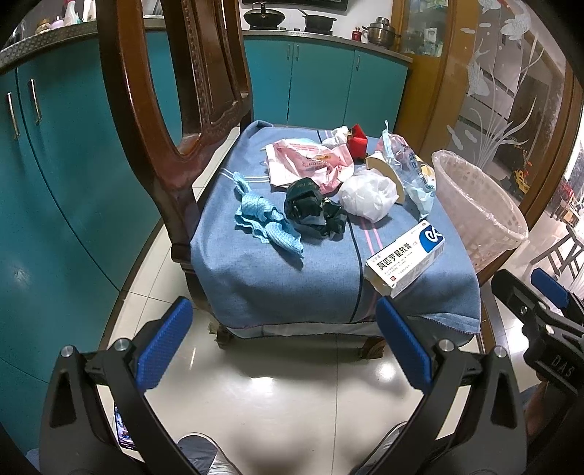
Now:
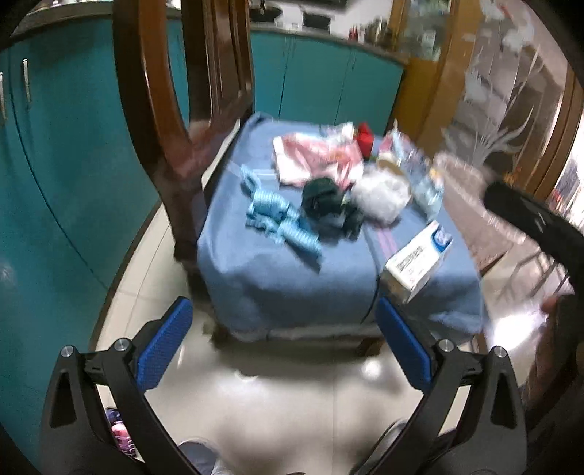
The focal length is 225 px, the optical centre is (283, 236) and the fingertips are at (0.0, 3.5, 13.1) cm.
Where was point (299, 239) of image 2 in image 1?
[281, 239]
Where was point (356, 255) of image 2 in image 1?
[340, 253]
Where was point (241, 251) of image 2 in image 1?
[229, 252]
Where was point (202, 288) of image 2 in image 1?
[198, 287]
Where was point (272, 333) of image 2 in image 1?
[265, 330]
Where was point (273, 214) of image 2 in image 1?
[259, 216]
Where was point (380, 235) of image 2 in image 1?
[367, 234]
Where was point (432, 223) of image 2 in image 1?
[423, 220]
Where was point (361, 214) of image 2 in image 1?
[344, 214]
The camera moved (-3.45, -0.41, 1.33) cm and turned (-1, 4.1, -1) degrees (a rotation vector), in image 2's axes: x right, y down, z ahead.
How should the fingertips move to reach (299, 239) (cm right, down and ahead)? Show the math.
In image 1: (281, 239)
Lens distortion: small
Corrected for the turn = (281, 239) rotated by (1, -4.1, 1) degrees = (265, 235)
Disparity in x = 265 − 299 = -34 px
Pixels from centre = 265 − 283 = -18 px
Depth = (focal length × move right − pixels from centre × move ahead) ÷ disparity = (225 × (-3.45) − (-18) × 1.33) ÷ (-34) = (-776.25 − (-23.94)) ÷ (-34) = -752.31 ÷ (-34) = 22.1 cm
Right of the camera = (x − centre x) × depth ÷ focal length = (299 − 283) × 22.1 ÷ 225 = 1.6 cm
Down from the camera = (y − centre y) × depth ÷ focal length = (239 − 236) × 22.1 ÷ 225 = 0.3 cm
From the fingertips = (right, down, depth) − fingertips = (1.6, 0.3, 22.1) − (0.0, 3.5, 13.1) = (1.6, -3.2, 9.0) cm
Would closing now pinch that exact spot? no
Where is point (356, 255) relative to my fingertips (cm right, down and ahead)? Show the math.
In image 1: (340, 253)
Lens distortion: small
Corrected for the turn = (340, 253) rotated by (1, -4.1, 1) degrees = (323, 250)
Disparity in x = 323 − 356 = -33 px
Pixels from centre = 323 − 283 = 40 px
Depth = (focal length × move right − pixels from centre × move ahead) ÷ disparity = (225 × (-3.45) − 40 × 1.33) ÷ (-33) = (-776.25 − 53.2) ÷ (-33) = -829.45 ÷ (-33) = 25.1 cm
Right of the camera ≈ 8.5 cm
Down from the camera ≈ 2.2 cm
From the fingertips = (right, down, depth) − fingertips = (8.5, 2.2, 25.1) − (0.0, 3.5, 13.1) = (8.5, -1.3, 12.0) cm
Would closing now pinch that exact spot? no
